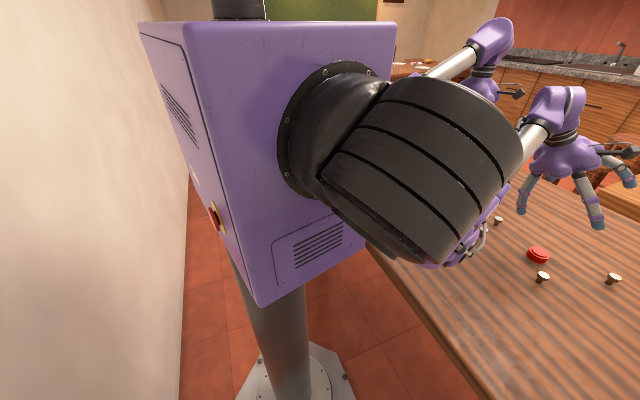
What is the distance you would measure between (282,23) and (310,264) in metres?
0.261

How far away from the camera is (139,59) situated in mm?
1894

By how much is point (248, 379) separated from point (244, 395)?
0.061 m

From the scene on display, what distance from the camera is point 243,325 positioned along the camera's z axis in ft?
4.613

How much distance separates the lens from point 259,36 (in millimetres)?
162

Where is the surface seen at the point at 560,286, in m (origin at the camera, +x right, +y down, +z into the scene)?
(0.688, 0.248, 0.698)

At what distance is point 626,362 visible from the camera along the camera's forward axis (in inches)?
21.35

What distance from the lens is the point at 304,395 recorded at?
89.7 cm

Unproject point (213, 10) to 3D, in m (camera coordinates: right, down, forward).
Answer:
(-0.119, -0.211, 0.272)

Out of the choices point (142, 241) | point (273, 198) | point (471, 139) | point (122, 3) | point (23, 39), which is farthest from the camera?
point (122, 3)

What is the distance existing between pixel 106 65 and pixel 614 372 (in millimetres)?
2142

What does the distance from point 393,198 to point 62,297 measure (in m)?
0.879

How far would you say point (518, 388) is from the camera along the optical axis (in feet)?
1.654

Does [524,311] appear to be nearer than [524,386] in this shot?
No

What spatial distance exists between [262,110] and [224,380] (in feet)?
4.739

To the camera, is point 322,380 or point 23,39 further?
point 322,380

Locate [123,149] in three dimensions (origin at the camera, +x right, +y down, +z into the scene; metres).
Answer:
(-0.965, -0.248, 1.198)

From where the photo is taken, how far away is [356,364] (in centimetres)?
124.5

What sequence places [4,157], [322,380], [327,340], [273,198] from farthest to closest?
1. [327,340]
2. [322,380]
3. [4,157]
4. [273,198]

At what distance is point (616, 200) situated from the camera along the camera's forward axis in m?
1.420

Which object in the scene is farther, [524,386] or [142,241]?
[142,241]

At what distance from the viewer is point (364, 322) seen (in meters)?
1.419

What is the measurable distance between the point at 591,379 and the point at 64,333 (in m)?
1.205
